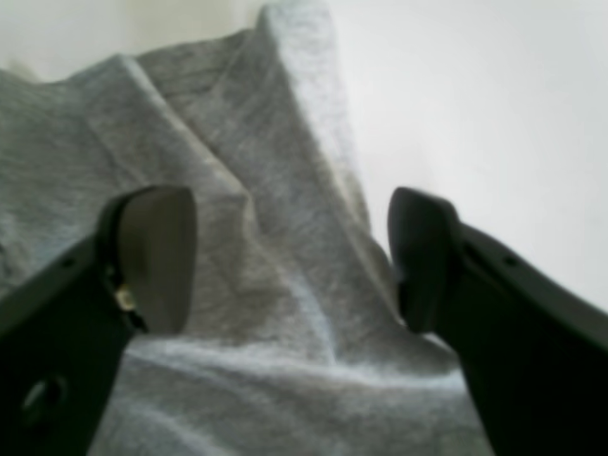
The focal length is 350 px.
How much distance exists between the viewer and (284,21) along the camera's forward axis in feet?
0.435

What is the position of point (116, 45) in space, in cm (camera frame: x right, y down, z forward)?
(-8.4, -8.2, 15.1)

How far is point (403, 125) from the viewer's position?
146 mm

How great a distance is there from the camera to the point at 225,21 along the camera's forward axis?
14.8 cm

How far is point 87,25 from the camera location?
15.2cm

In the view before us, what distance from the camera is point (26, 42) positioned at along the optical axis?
0.155 m

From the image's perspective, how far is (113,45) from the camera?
0.151m

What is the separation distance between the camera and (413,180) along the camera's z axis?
0.145 m

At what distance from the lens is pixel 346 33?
146mm

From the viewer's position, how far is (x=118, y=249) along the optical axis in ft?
0.240
